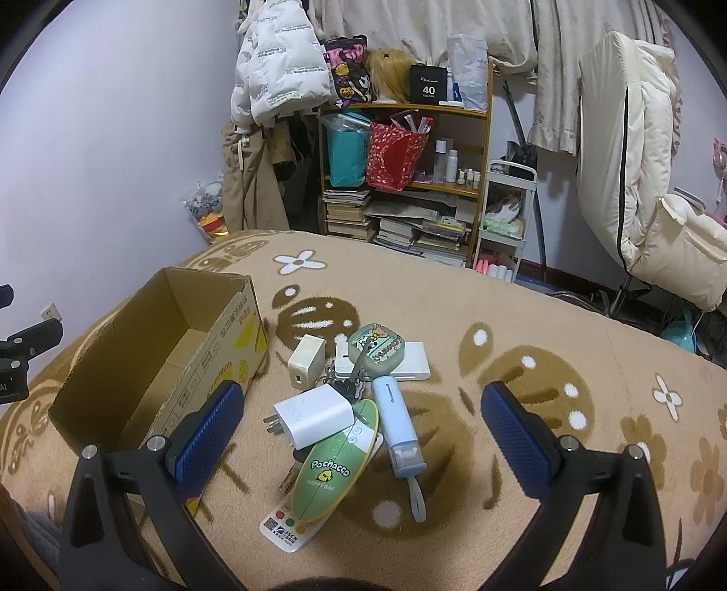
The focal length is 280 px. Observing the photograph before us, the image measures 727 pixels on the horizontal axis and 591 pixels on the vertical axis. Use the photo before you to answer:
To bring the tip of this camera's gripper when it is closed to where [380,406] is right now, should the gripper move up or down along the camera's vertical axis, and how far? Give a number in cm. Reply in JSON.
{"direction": "down", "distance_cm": 6.7}

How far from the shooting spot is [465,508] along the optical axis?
18.9 centimetres

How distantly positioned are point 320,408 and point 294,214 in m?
1.242

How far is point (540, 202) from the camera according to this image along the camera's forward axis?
1060mm

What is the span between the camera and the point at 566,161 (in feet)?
2.901

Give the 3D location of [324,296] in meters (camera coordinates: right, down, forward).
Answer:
(-0.058, -0.010, 0.432)

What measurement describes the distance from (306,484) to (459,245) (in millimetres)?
1120

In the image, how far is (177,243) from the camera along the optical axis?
1.156 meters

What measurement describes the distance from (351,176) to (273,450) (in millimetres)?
1061

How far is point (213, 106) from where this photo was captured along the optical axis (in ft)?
3.367

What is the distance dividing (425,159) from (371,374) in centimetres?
104.0

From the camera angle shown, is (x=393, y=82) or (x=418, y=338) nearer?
(x=418, y=338)

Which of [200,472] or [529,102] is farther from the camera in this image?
[529,102]

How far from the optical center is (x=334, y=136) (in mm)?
962

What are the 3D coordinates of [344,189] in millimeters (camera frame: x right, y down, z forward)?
(-76, -489, 1150)

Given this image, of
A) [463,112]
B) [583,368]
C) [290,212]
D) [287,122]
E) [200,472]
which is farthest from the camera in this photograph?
[290,212]

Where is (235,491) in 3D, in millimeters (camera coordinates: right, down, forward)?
(-120, 179, 201)

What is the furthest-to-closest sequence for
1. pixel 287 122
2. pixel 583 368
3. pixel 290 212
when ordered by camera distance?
1. pixel 290 212
2. pixel 287 122
3. pixel 583 368

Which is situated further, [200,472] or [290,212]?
[290,212]

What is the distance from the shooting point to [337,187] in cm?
116.6

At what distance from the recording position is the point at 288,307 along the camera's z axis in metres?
0.408

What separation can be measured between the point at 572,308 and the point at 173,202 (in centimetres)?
153.2

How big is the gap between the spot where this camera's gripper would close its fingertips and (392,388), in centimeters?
16.2

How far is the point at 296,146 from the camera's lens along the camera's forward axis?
3.770 feet

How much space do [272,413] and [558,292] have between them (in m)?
1.395

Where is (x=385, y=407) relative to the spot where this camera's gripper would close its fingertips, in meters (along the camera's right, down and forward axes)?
(0.022, 0.067, 0.132)

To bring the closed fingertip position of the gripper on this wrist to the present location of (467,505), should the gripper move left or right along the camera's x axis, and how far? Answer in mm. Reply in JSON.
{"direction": "right", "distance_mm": 94}
